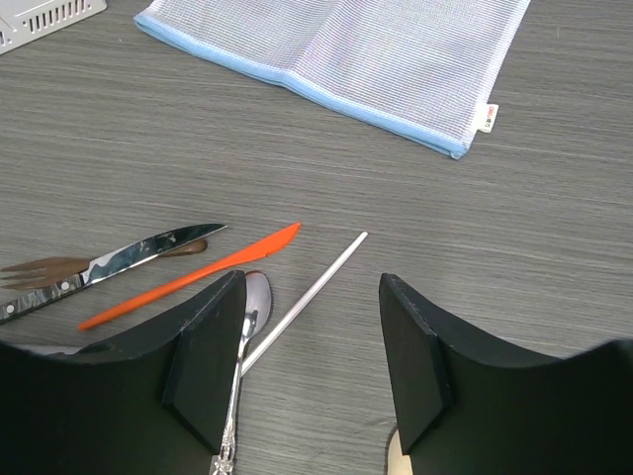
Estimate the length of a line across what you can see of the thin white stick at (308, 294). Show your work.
True size ≈ 13.9 cm
Opposite edges: (242, 369), (365, 232)
Apparent size = √((365 - 242)² + (369 - 232)²) = 184 px
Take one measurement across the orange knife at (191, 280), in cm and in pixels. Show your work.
True size ≈ 18.1 cm
Opposite edges: (84, 330), (297, 232)
Apparent size = √((297 - 84)² + (330 - 232)²) = 234 px
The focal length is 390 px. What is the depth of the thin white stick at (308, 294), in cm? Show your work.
Distance from the camera = focal length × true size / apparent size = 390 × 13.9 / 184 = 29.5 cm
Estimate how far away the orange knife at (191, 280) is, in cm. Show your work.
Distance from the camera = focal length × true size / apparent size = 390 × 18.1 / 234 = 30.2 cm
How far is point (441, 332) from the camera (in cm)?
9.1
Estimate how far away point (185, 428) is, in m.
0.09
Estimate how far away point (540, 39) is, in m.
0.34
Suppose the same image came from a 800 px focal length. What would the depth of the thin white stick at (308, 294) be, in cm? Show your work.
Distance from the camera = focal length × true size / apparent size = 800 × 13.9 / 184 = 60.4 cm
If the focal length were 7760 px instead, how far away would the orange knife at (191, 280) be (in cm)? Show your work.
Distance from the camera = focal length × true size / apparent size = 7760 × 18.1 / 234 = 600.2 cm
